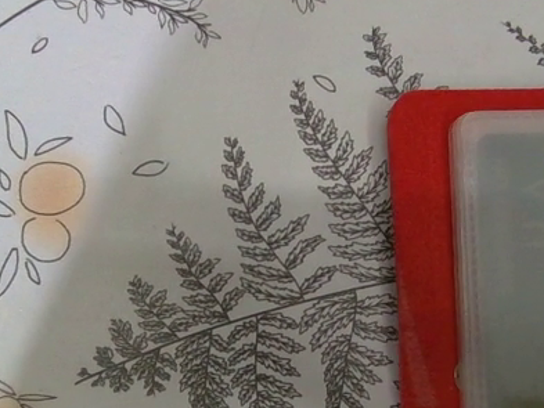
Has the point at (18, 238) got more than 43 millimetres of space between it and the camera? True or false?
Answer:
True.
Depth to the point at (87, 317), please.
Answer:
About 99 millimetres.
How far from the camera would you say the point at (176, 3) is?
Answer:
About 113 millimetres.
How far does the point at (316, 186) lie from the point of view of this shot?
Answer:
About 107 millimetres.
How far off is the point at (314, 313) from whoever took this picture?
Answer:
About 103 millimetres.
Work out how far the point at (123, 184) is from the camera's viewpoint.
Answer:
About 105 millimetres.
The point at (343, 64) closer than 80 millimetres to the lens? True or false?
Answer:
False.
